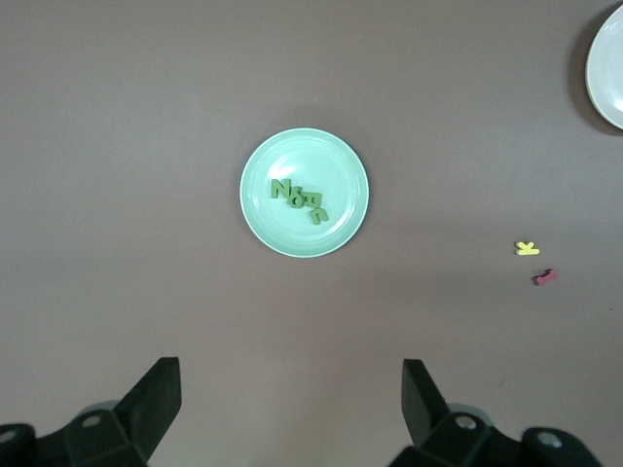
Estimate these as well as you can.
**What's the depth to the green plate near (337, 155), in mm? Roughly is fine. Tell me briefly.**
Maybe 587 millimetres.

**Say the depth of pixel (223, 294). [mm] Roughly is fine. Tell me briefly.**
The depth is 638 millimetres.

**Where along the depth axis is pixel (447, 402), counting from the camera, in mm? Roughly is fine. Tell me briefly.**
Around 657 millimetres.

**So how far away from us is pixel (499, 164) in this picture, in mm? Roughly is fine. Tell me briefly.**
About 593 millimetres from the camera.

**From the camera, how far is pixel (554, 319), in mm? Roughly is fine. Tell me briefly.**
629 millimetres or so.

